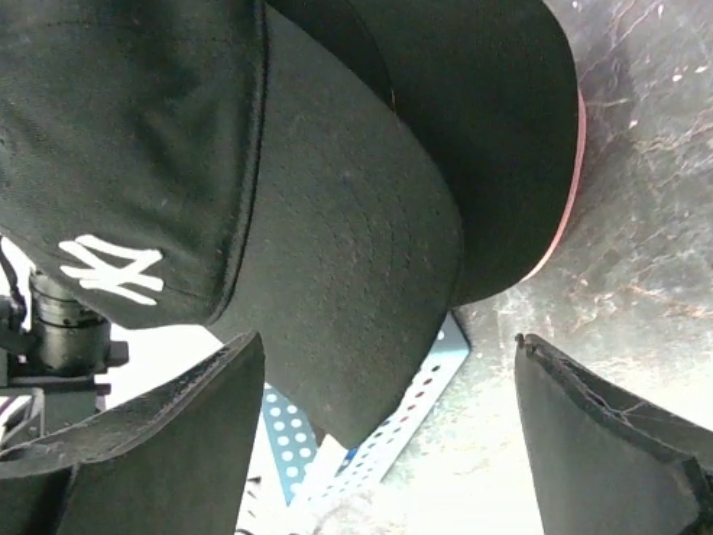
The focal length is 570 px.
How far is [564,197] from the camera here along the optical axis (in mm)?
225

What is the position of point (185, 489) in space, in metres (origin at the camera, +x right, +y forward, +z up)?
(-0.028, 0.094, -0.037)

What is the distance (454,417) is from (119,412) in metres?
0.312

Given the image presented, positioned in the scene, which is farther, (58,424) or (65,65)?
(58,424)

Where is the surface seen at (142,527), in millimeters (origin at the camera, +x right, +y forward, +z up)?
(-29, 78, -36)

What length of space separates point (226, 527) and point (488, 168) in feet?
0.495

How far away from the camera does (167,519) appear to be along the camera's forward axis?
0.086m

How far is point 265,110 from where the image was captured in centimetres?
18.8

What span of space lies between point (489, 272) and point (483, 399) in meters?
0.150

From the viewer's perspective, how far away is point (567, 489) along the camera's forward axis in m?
0.101

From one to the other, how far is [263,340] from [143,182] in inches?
2.66

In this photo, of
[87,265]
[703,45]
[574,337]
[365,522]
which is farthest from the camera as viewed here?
[365,522]

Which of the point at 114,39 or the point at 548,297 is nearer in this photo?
the point at 114,39

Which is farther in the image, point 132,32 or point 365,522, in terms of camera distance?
point 365,522

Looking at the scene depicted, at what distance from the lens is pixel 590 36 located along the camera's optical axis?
0.902 ft

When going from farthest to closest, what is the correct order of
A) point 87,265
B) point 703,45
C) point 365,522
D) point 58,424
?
point 365,522 → point 58,424 → point 703,45 → point 87,265

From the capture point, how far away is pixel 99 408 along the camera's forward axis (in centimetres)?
46.1

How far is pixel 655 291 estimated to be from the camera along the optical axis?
0.791 feet

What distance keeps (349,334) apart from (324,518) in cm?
47.1

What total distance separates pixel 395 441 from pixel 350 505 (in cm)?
15.0

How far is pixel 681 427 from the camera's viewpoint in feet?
0.271

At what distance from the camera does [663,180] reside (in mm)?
239

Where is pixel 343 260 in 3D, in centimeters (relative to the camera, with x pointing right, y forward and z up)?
(-0.4, 18.6, 0.2)
